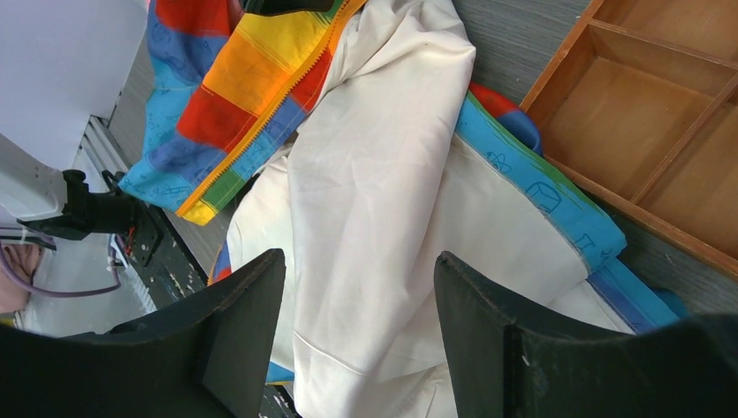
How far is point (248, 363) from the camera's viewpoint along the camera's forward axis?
0.341 ft

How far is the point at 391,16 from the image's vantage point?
0.292m

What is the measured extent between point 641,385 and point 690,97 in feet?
0.902

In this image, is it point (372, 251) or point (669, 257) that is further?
point (669, 257)

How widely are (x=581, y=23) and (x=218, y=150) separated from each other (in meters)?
0.326

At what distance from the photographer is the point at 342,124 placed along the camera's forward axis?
316 mm

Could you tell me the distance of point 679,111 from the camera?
0.242 metres

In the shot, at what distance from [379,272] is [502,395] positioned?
4.99 inches

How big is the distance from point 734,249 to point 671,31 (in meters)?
0.143

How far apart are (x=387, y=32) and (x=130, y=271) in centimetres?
57.6

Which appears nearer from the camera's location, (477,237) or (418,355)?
(418,355)

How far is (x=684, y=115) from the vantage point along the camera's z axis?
0.789ft

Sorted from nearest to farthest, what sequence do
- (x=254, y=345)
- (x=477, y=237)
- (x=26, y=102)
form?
(x=254, y=345), (x=477, y=237), (x=26, y=102)

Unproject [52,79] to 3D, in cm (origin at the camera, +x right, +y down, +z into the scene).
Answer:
(-60.0, -24.5, 70.6)

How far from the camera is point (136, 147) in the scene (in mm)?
659

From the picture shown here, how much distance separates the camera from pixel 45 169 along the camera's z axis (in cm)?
46.8

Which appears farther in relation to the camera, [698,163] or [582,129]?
[582,129]

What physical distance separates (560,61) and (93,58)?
845 millimetres

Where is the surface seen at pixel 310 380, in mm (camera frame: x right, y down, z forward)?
(-30, 87, 190)

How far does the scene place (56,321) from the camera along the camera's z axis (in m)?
0.782

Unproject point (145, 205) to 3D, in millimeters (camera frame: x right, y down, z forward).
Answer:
(-368, -7, 616)

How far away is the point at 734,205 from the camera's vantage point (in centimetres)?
22.3

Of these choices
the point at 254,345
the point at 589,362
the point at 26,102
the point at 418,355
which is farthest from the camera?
the point at 26,102
